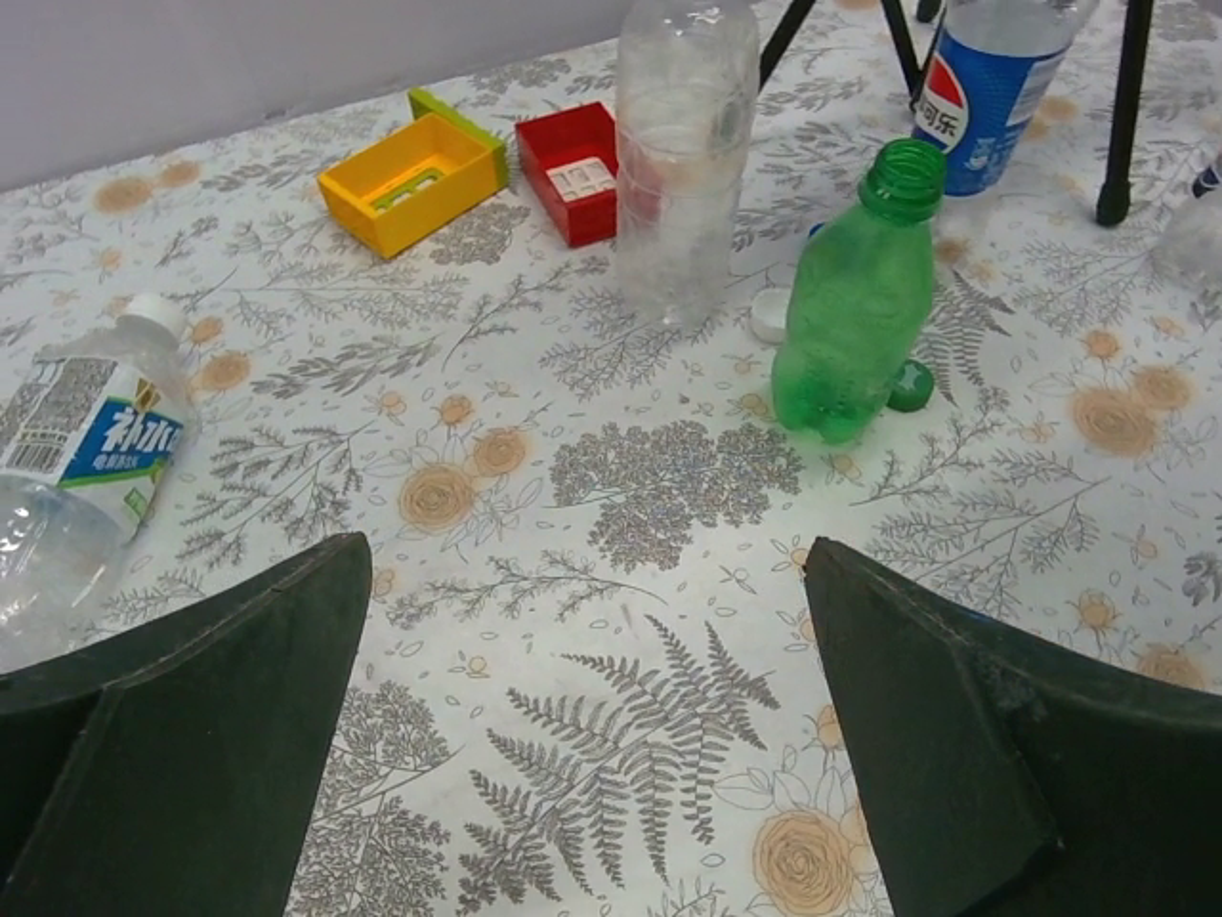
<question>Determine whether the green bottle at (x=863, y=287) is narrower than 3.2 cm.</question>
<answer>no</answer>
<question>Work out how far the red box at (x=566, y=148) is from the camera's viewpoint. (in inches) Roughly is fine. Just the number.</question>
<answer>21</answer>
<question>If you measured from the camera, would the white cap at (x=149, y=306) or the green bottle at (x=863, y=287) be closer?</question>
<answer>green bottle</answer>
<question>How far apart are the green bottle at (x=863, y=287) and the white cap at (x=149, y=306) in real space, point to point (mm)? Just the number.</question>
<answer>365</answer>
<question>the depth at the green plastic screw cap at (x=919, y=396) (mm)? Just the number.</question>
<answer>404</answer>
